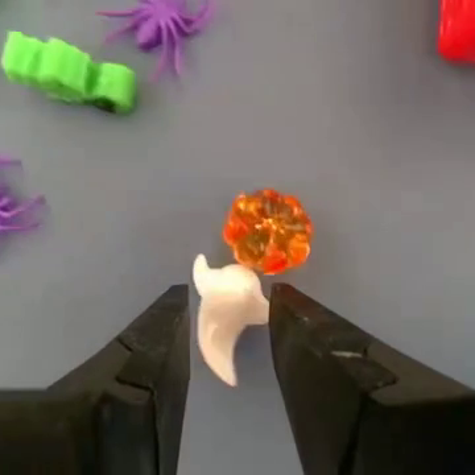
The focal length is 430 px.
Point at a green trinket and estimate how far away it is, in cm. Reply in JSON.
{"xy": [69, 69], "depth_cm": 11.0}
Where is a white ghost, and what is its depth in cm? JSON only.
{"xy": [228, 317], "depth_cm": 11.8}
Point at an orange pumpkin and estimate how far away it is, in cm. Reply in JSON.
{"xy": [268, 228], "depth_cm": 11.1}
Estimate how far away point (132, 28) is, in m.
0.125
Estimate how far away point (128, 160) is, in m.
0.125
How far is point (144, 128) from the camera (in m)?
0.125
